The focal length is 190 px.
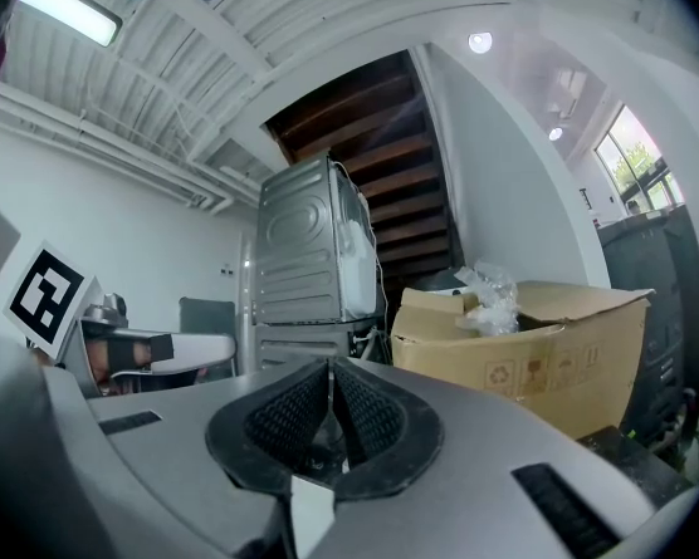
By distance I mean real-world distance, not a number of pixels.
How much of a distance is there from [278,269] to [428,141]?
5.014 ft

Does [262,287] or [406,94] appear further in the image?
[406,94]

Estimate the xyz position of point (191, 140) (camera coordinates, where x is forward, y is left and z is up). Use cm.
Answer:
(125.1, 157.7, 137.6)

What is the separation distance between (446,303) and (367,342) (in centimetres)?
36.5

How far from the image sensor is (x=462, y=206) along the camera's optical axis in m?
1.70

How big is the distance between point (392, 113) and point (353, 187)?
0.83 m

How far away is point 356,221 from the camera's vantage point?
908 mm

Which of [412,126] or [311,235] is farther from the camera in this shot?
[412,126]

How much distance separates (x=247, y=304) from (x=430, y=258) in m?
2.40

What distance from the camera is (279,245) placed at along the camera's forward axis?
870 millimetres

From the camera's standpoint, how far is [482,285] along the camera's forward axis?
0.41 metres

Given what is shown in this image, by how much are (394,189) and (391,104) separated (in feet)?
2.38

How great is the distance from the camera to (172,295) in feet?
4.90

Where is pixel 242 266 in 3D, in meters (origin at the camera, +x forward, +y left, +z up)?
(2.360, 1.460, 0.154)

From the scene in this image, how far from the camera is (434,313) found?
2.327 ft

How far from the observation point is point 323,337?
0.71 metres

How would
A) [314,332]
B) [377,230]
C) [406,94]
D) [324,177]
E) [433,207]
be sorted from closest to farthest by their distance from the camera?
[314,332]
[324,177]
[406,94]
[433,207]
[377,230]

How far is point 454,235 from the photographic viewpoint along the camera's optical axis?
1.97 metres

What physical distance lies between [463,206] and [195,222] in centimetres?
296.7

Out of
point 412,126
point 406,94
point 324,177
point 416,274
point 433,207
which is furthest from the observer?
point 416,274

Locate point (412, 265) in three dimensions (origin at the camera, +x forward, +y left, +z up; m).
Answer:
(2.341, -0.800, 0.167)

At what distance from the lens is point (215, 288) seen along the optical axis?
1.98m

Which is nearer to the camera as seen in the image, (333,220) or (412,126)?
(333,220)
